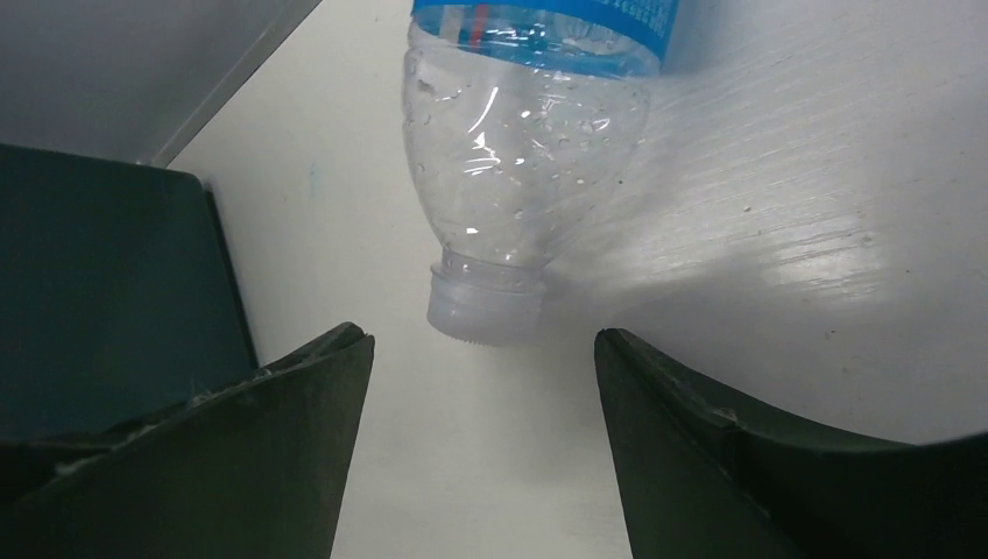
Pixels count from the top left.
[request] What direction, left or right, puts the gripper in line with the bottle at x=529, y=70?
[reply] Right
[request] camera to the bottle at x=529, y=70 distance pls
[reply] 11.1 cm
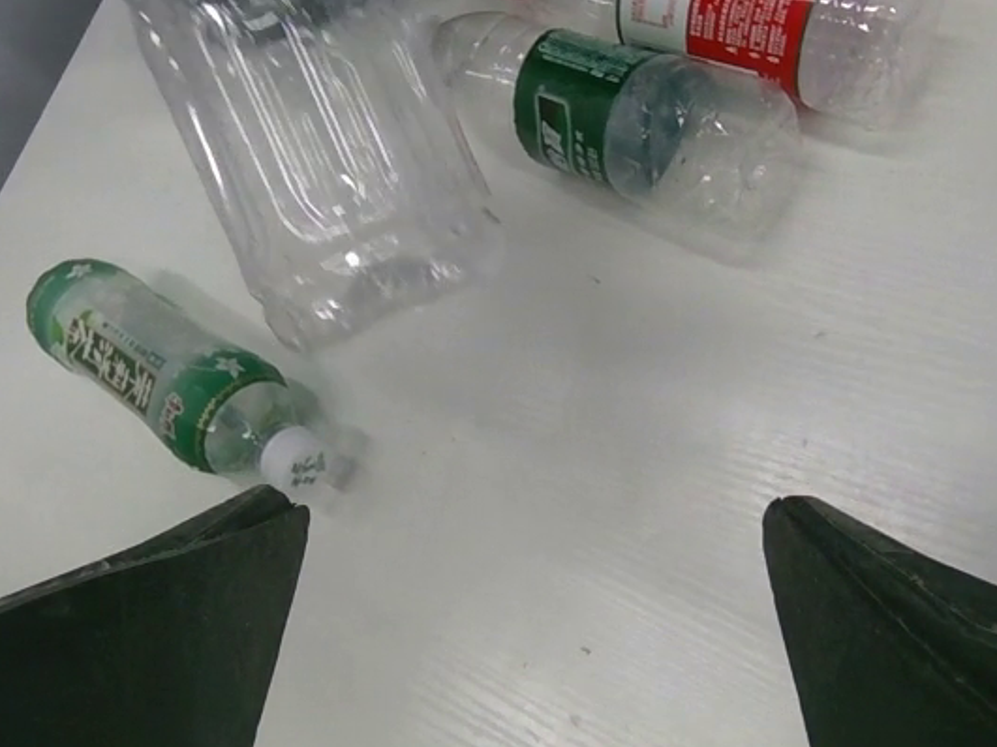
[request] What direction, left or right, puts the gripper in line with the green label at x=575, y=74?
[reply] Right
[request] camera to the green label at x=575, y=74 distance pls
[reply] 34.8 cm
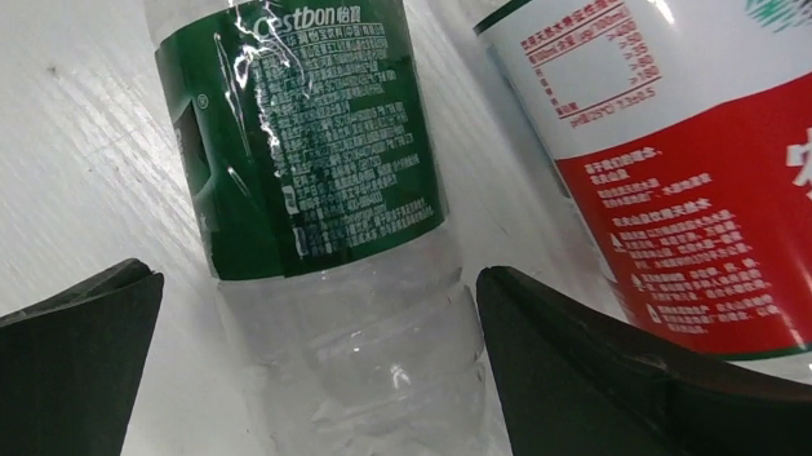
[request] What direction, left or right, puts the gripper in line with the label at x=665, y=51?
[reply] Right
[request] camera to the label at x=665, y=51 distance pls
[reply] 10.5 cm
